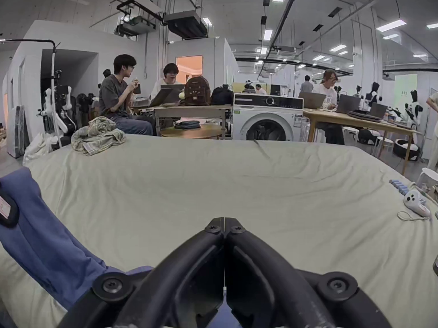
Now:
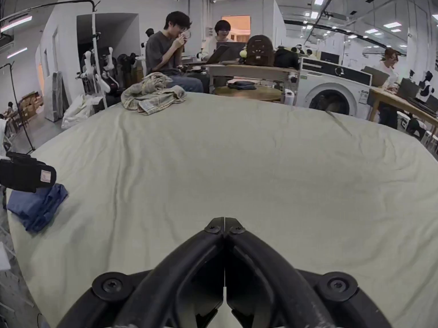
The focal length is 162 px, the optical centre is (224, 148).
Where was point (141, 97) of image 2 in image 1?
[87, 139]
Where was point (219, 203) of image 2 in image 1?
[121, 221]
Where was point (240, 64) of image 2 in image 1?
[180, 105]
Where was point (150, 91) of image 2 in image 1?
[95, 134]
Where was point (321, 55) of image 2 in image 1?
[271, 87]
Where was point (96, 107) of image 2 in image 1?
[54, 146]
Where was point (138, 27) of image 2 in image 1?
[97, 67]
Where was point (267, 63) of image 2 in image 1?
[204, 103]
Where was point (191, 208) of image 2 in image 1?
[102, 224]
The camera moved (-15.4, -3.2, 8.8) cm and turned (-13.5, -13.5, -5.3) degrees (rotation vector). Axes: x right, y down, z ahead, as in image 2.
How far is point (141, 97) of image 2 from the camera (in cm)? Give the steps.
Match in image 1: (87, 139)
Lens distortion: too large to triangulate
Depth by eye ≈ 77.7 cm
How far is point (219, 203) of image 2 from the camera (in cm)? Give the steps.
Match in image 1: (121, 221)
Lens distortion: too large to triangulate
Depth by eye ≈ 28.1 cm
